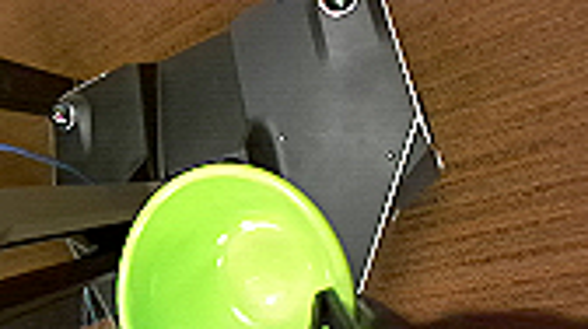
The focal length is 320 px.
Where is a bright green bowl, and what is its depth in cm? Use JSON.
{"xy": [232, 253], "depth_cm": 17.1}
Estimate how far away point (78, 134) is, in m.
0.592
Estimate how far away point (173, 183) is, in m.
0.141
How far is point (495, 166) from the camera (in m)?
0.603
